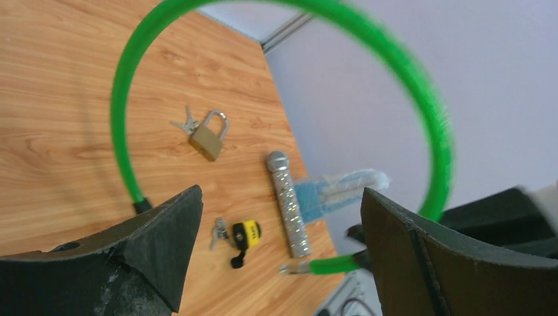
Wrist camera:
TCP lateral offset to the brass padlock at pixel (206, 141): left 135 mm
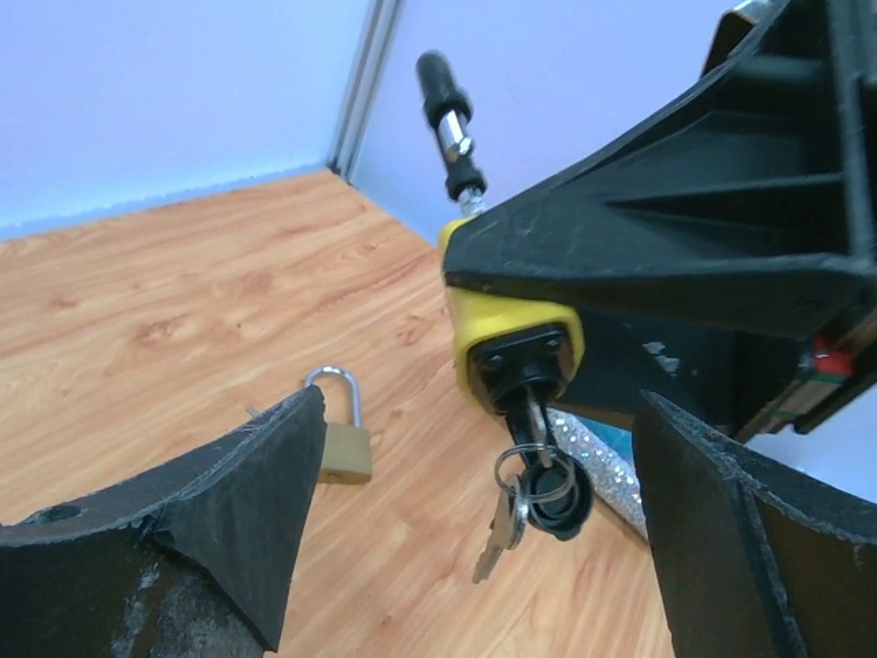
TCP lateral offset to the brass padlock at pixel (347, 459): left 102 mm
